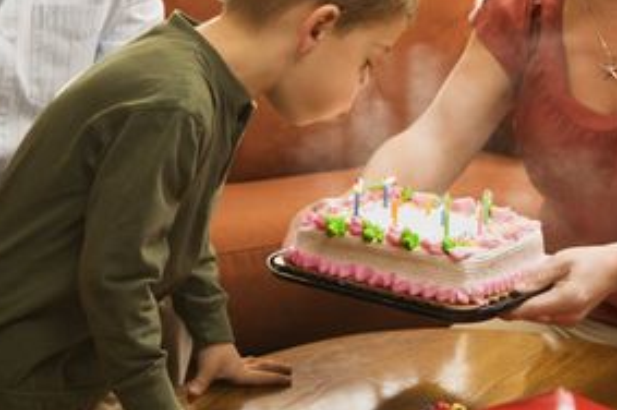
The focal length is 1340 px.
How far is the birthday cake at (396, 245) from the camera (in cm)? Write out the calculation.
Edges: (289, 228), (543, 258)
Actual span ≈ 33.4 cm
Span in the image = √((543 − 289)² + (258 − 228)²) = 256 px
Distance = focal length × actual span ÷ span in the image = 1340 × 33.4 ÷ 256 = 174.8 cm
